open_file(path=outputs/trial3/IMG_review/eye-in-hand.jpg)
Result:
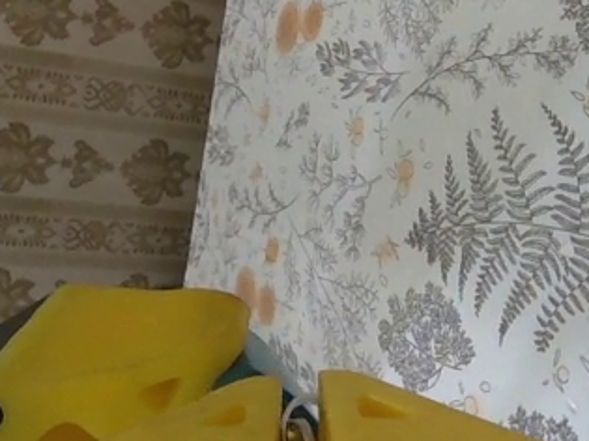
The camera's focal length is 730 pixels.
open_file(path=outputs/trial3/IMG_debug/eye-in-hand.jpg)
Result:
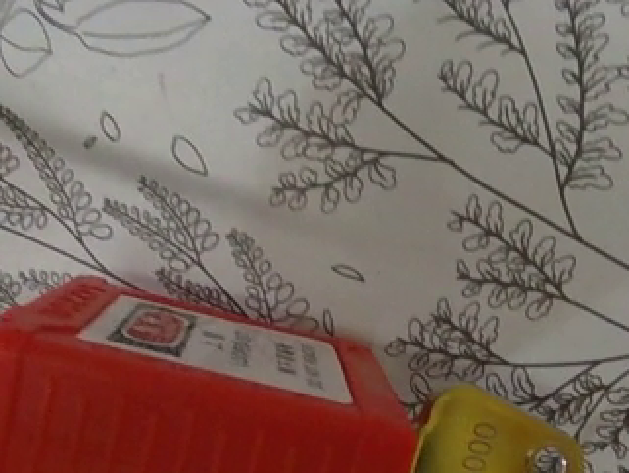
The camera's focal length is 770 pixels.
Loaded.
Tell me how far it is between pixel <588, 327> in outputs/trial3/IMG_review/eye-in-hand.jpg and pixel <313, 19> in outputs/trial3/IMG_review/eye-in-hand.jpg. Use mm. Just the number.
297

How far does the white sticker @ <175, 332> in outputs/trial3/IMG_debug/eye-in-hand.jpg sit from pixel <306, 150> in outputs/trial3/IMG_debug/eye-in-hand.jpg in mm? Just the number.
36

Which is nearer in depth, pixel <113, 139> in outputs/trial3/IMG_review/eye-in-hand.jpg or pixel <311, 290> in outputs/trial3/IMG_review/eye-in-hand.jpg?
pixel <311, 290> in outputs/trial3/IMG_review/eye-in-hand.jpg

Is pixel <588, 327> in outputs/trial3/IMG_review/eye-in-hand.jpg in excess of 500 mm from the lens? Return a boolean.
false

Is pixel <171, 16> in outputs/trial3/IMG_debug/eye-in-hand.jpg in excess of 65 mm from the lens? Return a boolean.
true

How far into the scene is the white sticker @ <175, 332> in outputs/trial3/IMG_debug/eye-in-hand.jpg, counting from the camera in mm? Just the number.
91

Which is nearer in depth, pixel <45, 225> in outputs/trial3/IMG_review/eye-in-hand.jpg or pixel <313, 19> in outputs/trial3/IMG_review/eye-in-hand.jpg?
pixel <313, 19> in outputs/trial3/IMG_review/eye-in-hand.jpg

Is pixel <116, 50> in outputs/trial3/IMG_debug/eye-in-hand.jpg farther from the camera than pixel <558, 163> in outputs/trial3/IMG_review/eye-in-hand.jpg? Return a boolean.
false

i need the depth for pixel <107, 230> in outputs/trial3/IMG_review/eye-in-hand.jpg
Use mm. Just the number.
741

